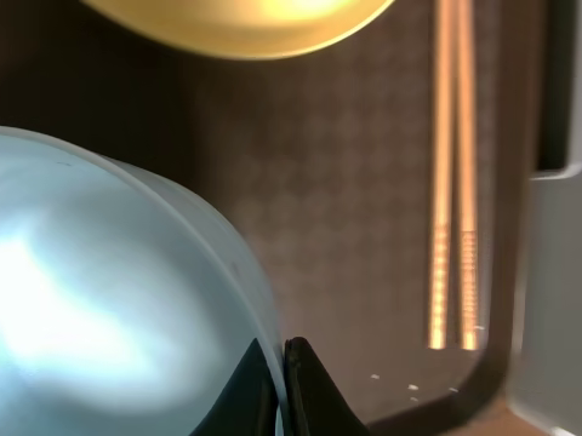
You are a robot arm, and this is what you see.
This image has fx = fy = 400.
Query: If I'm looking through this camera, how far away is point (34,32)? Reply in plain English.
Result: The depth is 13.4 cm.
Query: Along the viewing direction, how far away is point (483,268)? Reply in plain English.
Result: It's roughly 23.2 cm from the lens.
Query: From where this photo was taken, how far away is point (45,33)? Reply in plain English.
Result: The depth is 13.6 cm.
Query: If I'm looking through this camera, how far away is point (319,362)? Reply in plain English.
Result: Maybe 7.8 cm.
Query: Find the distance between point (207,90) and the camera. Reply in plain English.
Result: The depth is 16.0 cm.
